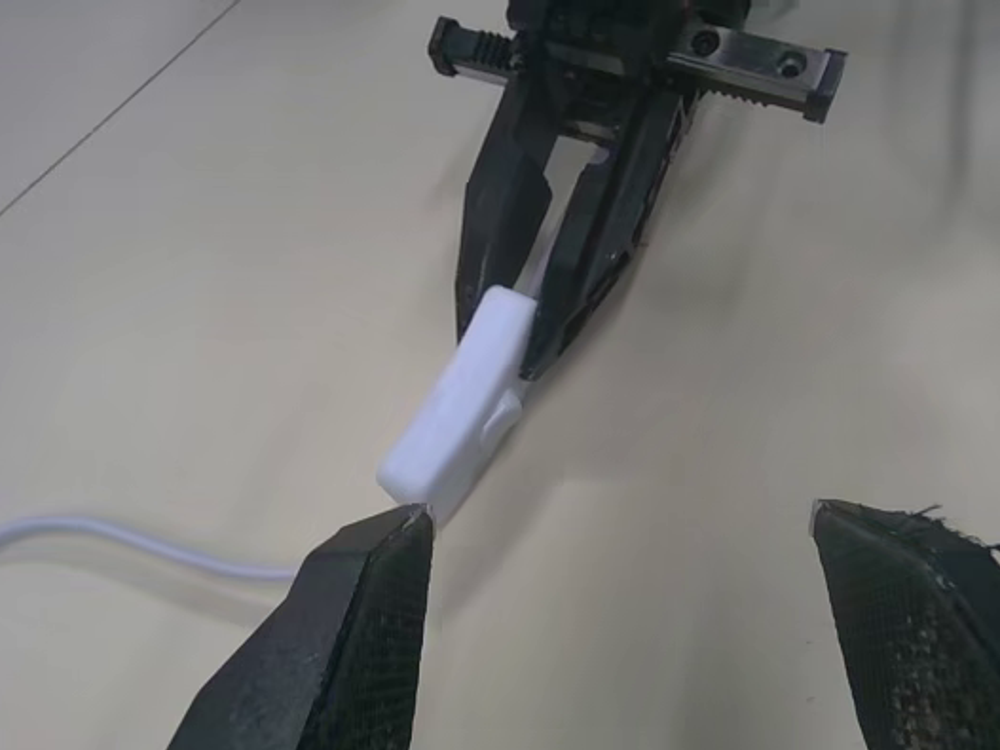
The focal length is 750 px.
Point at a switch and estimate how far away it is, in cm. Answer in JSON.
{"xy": [460, 403], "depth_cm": 17.6}
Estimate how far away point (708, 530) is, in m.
0.180
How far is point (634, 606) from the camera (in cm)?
17.3
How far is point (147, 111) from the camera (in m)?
0.297
